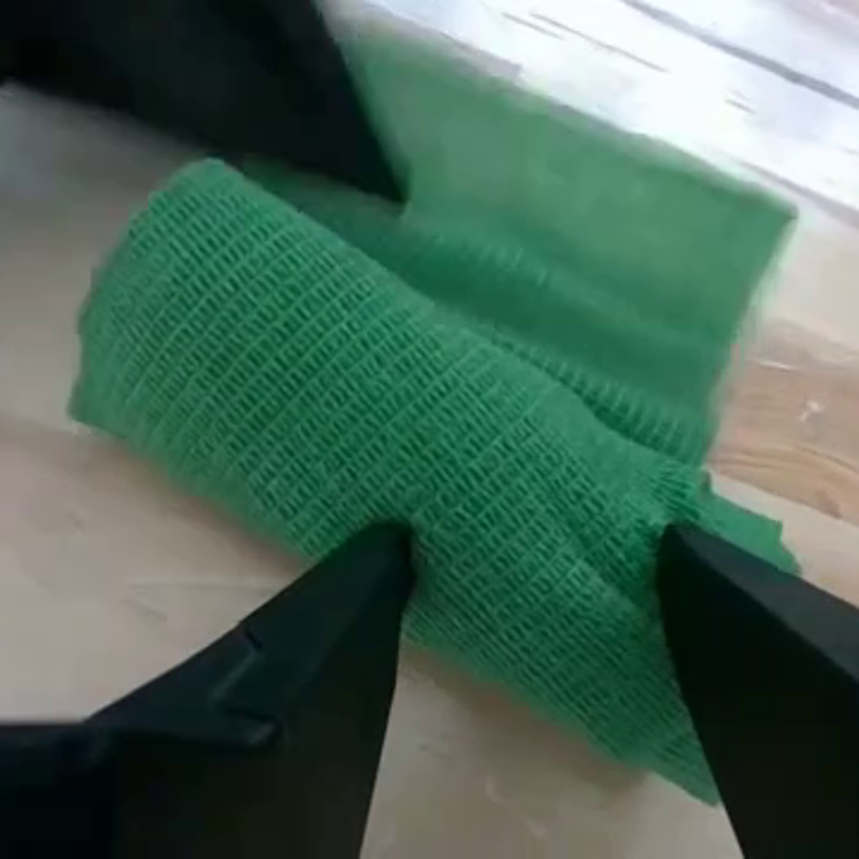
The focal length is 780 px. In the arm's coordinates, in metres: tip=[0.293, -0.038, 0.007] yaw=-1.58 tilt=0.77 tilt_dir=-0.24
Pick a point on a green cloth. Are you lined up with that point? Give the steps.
Green cloth: pixel (433, 368)
Where the gripper would land if lowered vertically: (543, 558)
Offset right in the image ≈ -0.017 m
Offset up in the image ≈ 0.026 m
Image right, in the arm's axes = (cos(yaw), sin(yaw)) = (cos(-1.58), sin(-1.58)) = (-0.009, -1.000)
Image up, in the arm's axes = (-sin(yaw), cos(yaw)) = (1.000, -0.009)
Move = offset right × image right + offset up × image up = -0.017 × (-0.009, -1.000) + 0.026 × (1.000, -0.009) = (0.026, 0.017) m
Goal = tip + move = (0.293, -0.038) + (0.026, 0.017) = (0.319, -0.021) m
Length of the move = √(0.026² + 0.017²) = 0.031 m
Lined up (within 0.02 m)? 0.031 ≥ 0.02, so no
